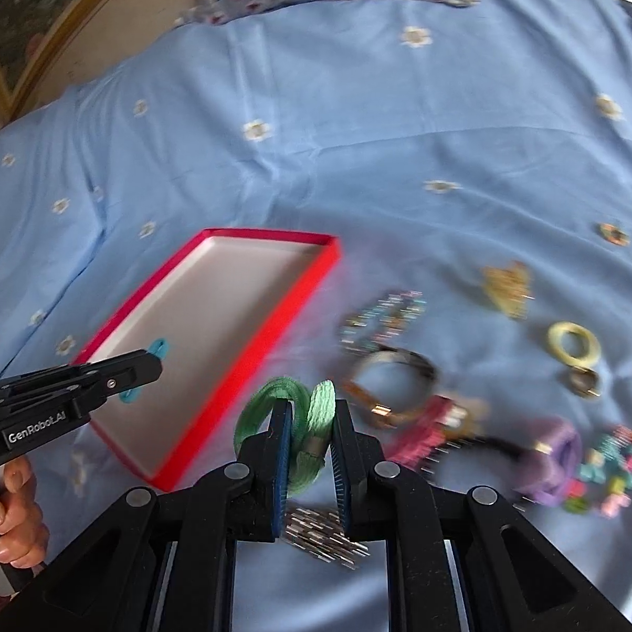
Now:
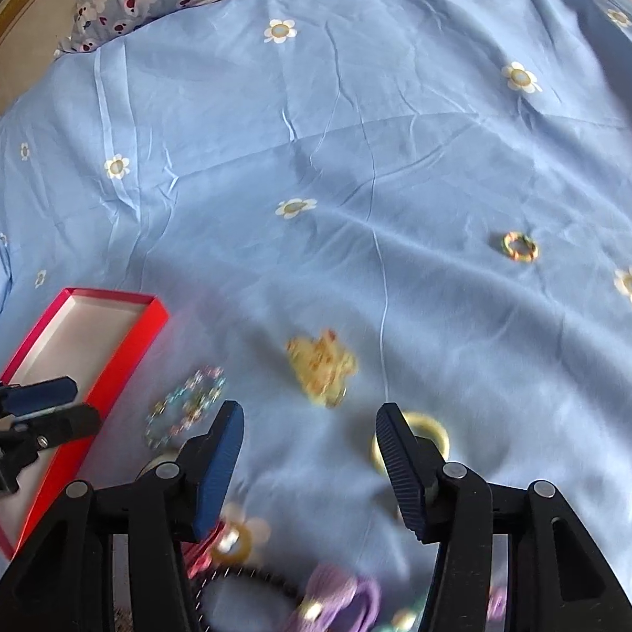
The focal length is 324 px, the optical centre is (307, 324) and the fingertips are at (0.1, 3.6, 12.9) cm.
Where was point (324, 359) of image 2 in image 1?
[517, 280]
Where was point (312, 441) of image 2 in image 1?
[504, 342]
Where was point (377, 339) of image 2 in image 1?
[539, 276]
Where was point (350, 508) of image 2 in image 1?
[541, 386]
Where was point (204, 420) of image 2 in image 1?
[414, 331]
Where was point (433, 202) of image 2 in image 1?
[550, 196]
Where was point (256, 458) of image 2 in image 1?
[464, 355]
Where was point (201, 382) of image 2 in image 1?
[399, 302]
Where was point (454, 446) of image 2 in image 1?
[597, 344]
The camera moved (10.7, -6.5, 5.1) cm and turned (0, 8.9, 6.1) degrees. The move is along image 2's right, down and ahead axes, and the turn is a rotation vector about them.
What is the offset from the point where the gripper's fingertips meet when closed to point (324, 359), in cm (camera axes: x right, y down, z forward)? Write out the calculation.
In image 1: (517, 280)
Lens distortion: too large to triangulate
Depth ≈ 17.2 cm
Right of the camera = (x - centre x) * depth / focal length = (324 - 307) * 17.2 / 324 = 0.9 cm
Down from the camera = (y - centre y) * depth / focal length = (359 - 324) * 17.2 / 324 = 1.9 cm
From the fingertips = (right, down, depth) - fingertips = (0.9, 1.9, 17.2) - (0.1, 3.6, 12.9) = (0.8, -1.7, 4.3) cm
Between the fingers? no
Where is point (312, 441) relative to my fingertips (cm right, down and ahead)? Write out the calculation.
In image 1: (504, 342)
Lens distortion: too large to triangulate
Depth ≈ 16.7 cm
Right of the camera ≈ 0.3 cm
Down from the camera ≈ 6.3 cm
From the fingertips = (right, down, depth) - fingertips = (0.3, 6.3, 16.7) - (0.1, 3.6, 12.9) = (0.2, 2.7, 3.8) cm
Between the fingers? no
